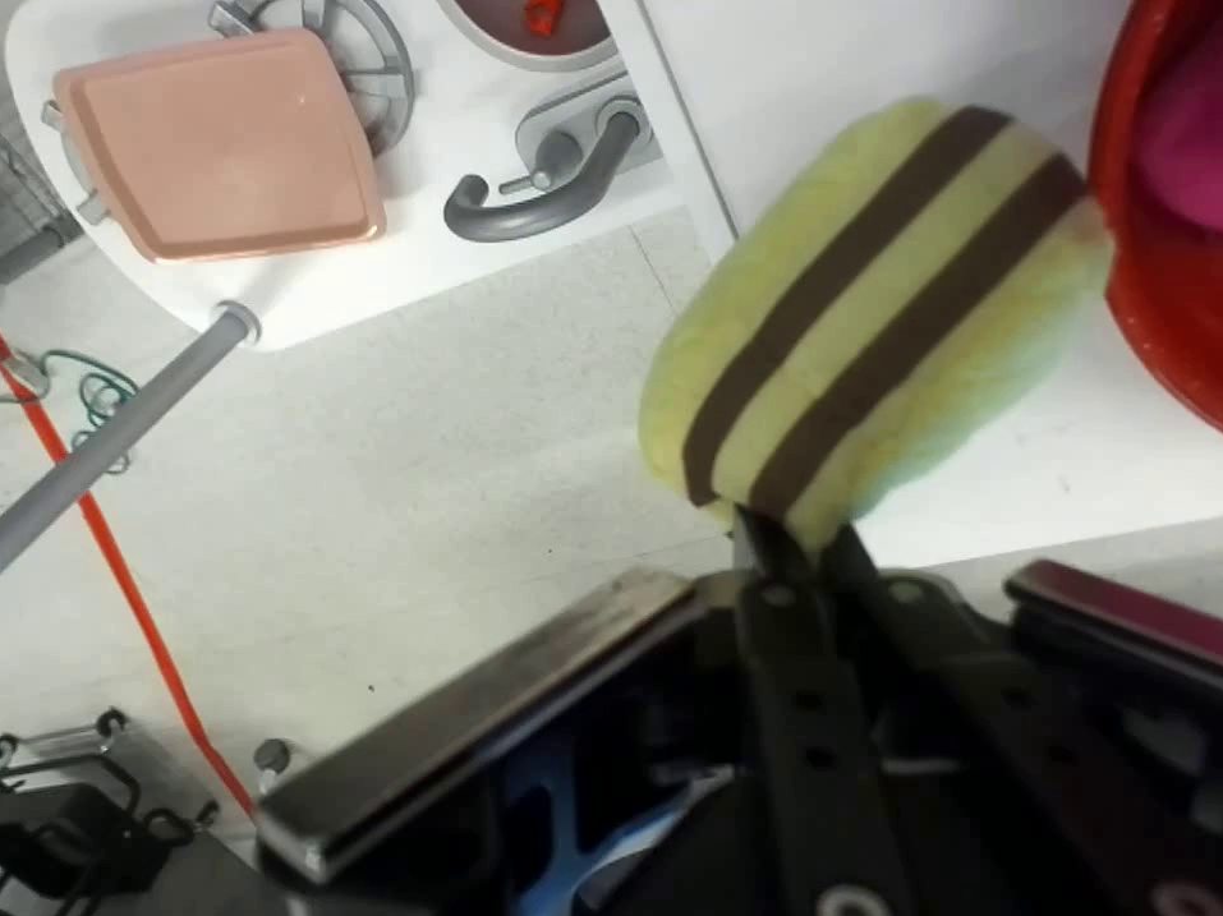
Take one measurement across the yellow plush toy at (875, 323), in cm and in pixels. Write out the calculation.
Actual size ≈ 7.6 cm
Endpoints: (703, 506), (1047, 142)
Apparent size = √((1047 - 703)² + (506 - 142)²) = 501 px
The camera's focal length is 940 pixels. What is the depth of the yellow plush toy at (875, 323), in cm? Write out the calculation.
Depth = focal length × actual size / apparent size = 940 × 7.6 / 501 = 14.3 cm
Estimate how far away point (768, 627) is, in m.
0.119
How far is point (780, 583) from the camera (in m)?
0.129
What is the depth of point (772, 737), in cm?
9.1
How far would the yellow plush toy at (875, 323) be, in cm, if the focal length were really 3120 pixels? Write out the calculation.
Depth = focal length × actual size / apparent size = 3120 × 7.6 / 501 = 47.3 cm
